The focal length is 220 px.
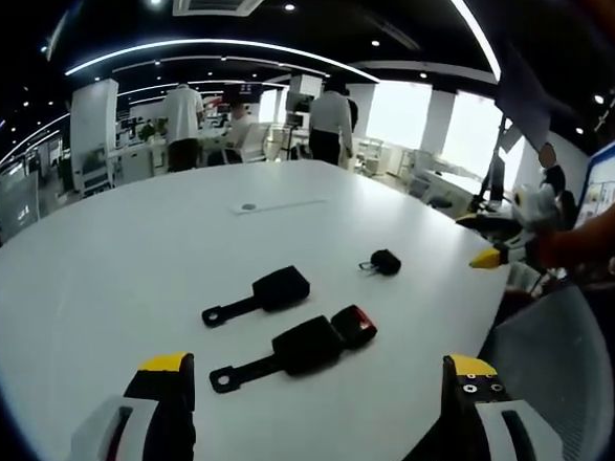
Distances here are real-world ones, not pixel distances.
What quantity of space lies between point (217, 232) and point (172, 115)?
2504 mm

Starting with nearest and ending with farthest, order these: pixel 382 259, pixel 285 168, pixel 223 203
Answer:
pixel 382 259
pixel 223 203
pixel 285 168

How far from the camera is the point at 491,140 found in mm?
2993

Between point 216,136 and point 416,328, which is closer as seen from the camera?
point 416,328

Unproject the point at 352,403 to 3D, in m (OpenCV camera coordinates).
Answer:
(0.049, 0.191, 0.187)

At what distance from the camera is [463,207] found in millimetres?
2004

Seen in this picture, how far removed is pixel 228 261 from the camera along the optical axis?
391mm

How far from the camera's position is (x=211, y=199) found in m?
0.643

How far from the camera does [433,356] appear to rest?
0.243 meters

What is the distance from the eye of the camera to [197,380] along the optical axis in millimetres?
188

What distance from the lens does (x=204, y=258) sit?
1.278 feet

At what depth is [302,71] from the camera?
198.51 inches

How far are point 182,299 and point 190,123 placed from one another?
2.668 meters

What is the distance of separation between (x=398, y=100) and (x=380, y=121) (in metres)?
0.734

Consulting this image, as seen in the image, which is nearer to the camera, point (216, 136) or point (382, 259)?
point (382, 259)

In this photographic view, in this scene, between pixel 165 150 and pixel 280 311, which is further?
pixel 165 150

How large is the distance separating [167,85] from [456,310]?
270.26 inches

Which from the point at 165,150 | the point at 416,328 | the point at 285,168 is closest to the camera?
the point at 416,328

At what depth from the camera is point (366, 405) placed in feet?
0.605

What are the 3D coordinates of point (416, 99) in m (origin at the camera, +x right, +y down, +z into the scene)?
(2.427, -3.077, 3.995)

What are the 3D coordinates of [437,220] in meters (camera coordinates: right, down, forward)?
(0.481, -0.045, 0.727)

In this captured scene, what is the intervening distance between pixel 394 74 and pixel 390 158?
2.247 metres

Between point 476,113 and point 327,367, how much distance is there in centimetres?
514.7
